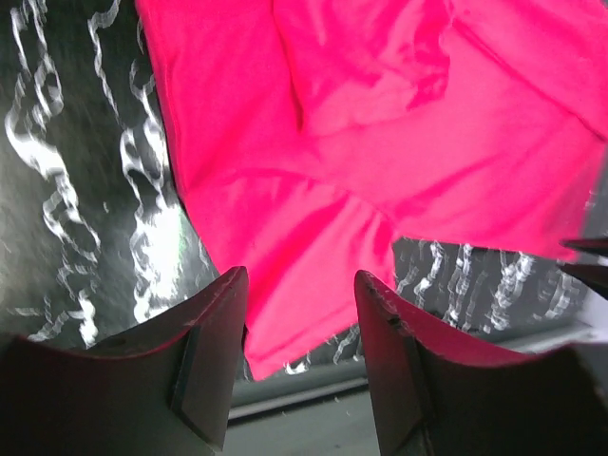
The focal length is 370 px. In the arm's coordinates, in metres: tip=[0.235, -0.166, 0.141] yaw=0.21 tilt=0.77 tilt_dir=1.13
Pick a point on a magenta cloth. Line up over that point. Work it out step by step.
Magenta cloth: pixel (338, 128)
Spot straight below the gripper: (208, 215)
Gap right in the image ≈ 0.104 m
Gap up in the image ≈ 0.059 m
Image right, in the arm's axes = (cos(yaw), sin(yaw)) = (cos(0.21), sin(0.21)) = (0.978, 0.208)
Image up, in the arm's axes = (-sin(yaw), cos(yaw)) = (-0.208, 0.978)
Move = gap right × image right + gap up × image up = 0.104 × (0.978, 0.208) + 0.059 × (-0.208, 0.978) = (0.089, 0.079) m
Goal = tip + move = (0.235, -0.166) + (0.089, 0.079) = (0.324, -0.087) m
Length of the move = √(0.089² + 0.079²) = 0.119 m
Lined up before the move (within 0.02 m)? 0.119 ≥ 0.02, so no
